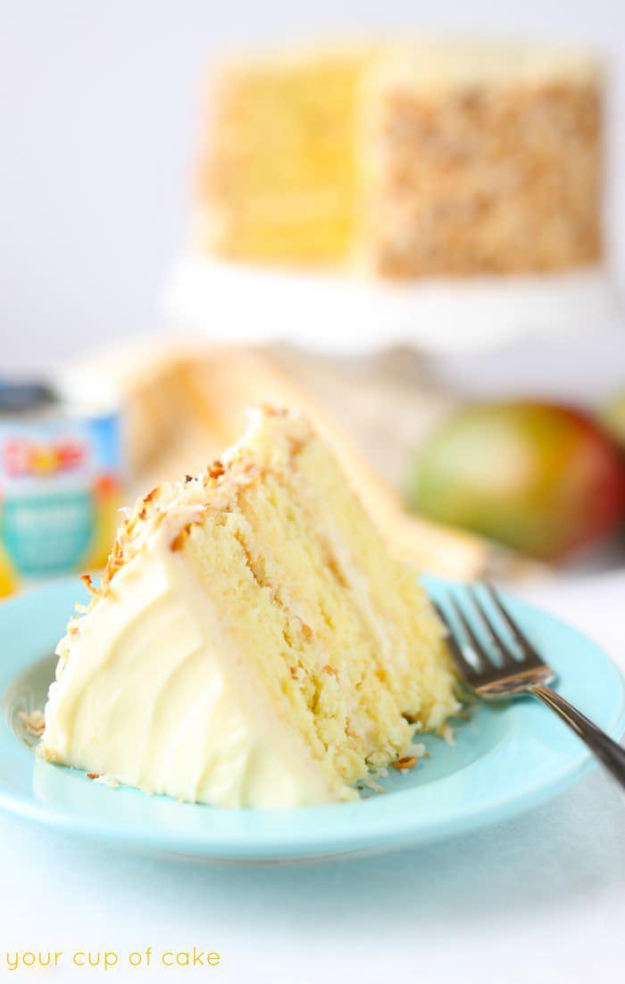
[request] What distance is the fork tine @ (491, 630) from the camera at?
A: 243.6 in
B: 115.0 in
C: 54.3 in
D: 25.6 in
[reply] D: 25.6 in
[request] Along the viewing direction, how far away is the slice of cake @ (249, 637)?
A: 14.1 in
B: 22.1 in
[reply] B: 22.1 in
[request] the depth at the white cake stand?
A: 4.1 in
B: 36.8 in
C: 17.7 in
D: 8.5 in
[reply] B: 36.8 in
